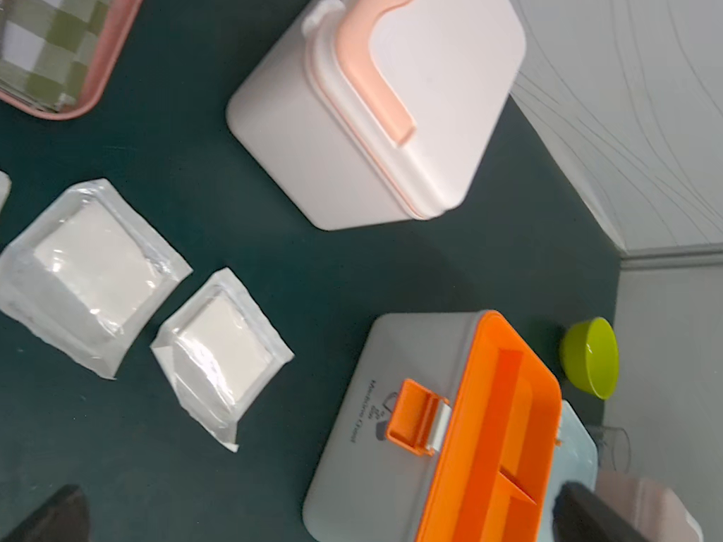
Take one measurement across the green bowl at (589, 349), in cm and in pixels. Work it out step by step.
True size ≈ 12.3 cm
Edge pixels: (580, 322), (602, 398)
Size in pixels = √((602 − 580)² + (398 − 322)²) = 79 px
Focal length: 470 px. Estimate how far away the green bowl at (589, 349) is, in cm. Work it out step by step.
Depth = focal length × true size ÷ size in pixels = 470 × 12.3 ÷ 79 = 73.2 cm
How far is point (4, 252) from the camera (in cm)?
29.0
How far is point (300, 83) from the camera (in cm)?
31.0
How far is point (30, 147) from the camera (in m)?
0.305
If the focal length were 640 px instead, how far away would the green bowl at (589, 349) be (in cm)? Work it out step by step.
Depth = focal length × true size ÷ size in pixels = 640 × 12.3 ÷ 79 = 99.6 cm
